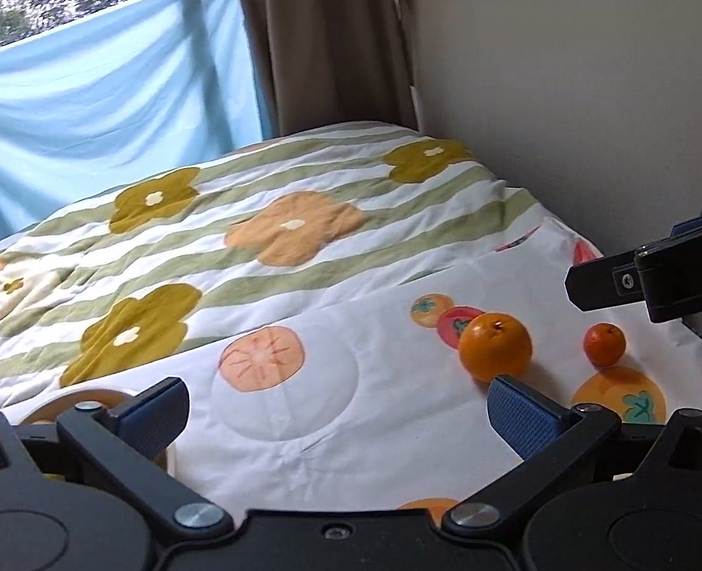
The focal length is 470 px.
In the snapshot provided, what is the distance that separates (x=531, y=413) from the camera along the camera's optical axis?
11.1 cm

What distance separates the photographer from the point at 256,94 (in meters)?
1.526

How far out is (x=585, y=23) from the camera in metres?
0.771

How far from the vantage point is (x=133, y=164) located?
1.493 m

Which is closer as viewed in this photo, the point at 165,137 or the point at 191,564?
the point at 191,564

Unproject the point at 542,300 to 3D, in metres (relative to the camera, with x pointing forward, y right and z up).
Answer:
(0.443, 0.192, -0.015)

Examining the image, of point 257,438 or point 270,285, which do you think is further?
point 270,285

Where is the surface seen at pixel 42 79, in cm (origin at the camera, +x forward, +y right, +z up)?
(121.0, -103.2, 68.9)

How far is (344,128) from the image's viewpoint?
139.3 centimetres

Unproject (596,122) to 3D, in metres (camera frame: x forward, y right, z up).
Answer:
(0.871, 0.536, 0.349)

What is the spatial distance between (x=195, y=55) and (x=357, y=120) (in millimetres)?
618

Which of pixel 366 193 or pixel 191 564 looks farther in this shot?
pixel 366 193

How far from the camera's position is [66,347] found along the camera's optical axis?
0.771m

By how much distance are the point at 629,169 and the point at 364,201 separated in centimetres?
59.3

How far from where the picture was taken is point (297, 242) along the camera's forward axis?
36.43 inches

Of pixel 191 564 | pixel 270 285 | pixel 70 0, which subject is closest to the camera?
pixel 191 564

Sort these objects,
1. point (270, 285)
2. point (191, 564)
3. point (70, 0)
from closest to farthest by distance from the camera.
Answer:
point (191, 564) → point (270, 285) → point (70, 0)

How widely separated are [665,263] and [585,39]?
0.946 m

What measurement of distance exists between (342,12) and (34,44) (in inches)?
41.47

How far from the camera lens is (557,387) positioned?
35.7cm

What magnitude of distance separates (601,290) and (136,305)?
826 mm

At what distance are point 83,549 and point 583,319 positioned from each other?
0.448 m

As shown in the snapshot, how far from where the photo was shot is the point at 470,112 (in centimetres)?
128.6
